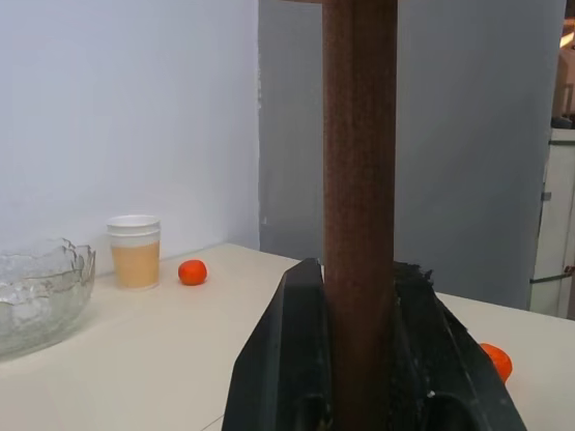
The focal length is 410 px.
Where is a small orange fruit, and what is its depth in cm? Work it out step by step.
Position in the image: (192, 273)
Edge pixels: (178, 273), (206, 273)
Size in the image = 206 - 178 = 28 px
Real size ~ 4.3 cm
Distance = focal length * real size / size in the image = 410 * 4.3 / 28 = 63.0 cm
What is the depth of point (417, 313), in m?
0.07
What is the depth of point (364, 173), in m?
0.07
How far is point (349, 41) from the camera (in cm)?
6.5
